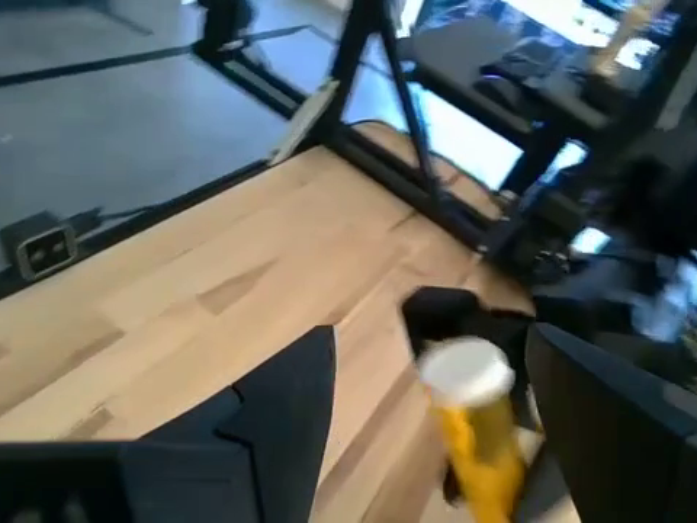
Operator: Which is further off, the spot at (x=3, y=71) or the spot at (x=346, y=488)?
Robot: The spot at (x=3, y=71)
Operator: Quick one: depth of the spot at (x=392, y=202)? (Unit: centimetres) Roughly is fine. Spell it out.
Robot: Seventy-one centimetres
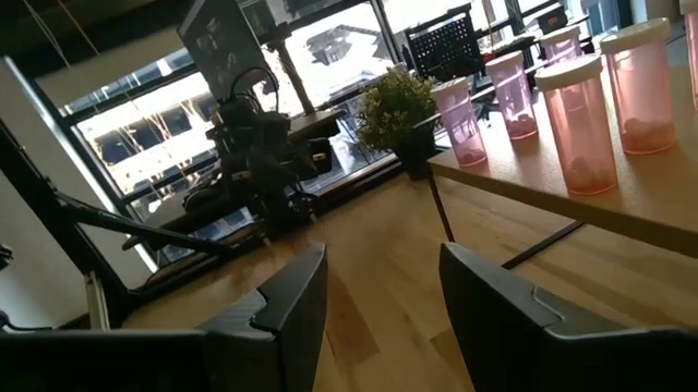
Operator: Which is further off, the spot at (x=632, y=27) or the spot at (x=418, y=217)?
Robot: The spot at (x=418, y=217)
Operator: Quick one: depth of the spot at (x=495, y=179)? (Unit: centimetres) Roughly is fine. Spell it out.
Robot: Twenty-three centimetres
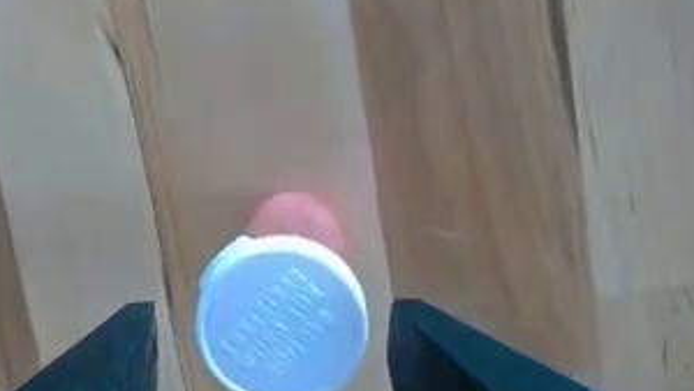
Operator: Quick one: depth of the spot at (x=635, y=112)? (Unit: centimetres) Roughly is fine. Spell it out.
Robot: Eighteen centimetres
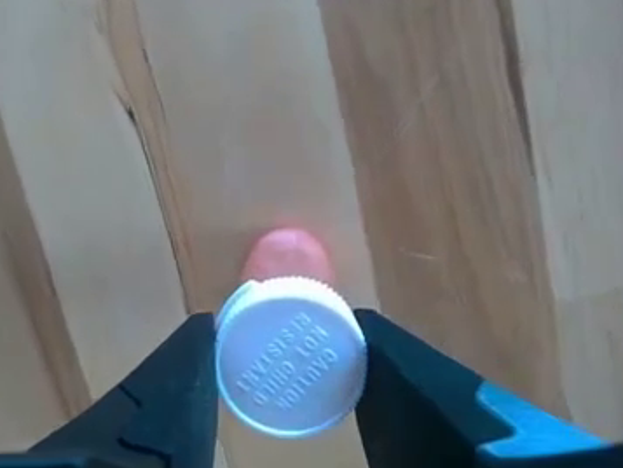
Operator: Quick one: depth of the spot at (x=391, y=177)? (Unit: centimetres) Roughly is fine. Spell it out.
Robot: Sixteen centimetres
